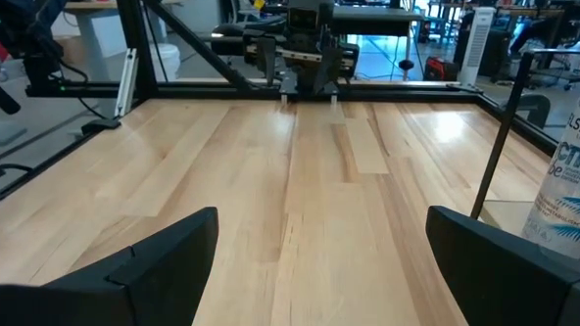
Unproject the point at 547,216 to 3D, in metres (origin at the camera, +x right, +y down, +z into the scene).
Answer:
(0.179, 0.038, 0.215)

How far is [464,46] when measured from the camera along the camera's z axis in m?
3.31

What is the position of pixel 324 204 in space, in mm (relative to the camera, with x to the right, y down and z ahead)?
(40, 47, 366)

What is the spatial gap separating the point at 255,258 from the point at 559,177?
0.24 m

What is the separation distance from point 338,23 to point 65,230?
96.5cm

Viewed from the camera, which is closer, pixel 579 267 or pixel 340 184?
pixel 579 267

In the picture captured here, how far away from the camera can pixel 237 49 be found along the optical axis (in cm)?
50.9

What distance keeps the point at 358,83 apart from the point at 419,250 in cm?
55.0

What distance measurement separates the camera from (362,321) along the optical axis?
0.772 ft

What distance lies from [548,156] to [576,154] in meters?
0.34

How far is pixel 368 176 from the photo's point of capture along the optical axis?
0.42 meters

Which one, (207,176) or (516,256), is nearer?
(516,256)

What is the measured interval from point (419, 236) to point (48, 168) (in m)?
0.48

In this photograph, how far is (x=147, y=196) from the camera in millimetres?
382

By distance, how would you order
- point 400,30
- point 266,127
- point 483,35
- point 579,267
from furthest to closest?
1. point 483,35
2. point 400,30
3. point 266,127
4. point 579,267

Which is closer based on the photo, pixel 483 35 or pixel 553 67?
pixel 483 35

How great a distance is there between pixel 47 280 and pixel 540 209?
39.4 centimetres

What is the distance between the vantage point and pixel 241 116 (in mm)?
620

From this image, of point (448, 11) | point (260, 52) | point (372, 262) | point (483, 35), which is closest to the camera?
point (372, 262)

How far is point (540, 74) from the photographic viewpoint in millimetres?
3780

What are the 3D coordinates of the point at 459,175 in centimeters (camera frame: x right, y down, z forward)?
(22.7, 1.7, 41.9)

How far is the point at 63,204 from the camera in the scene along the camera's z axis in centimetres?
36.9

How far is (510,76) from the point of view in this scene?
3879mm
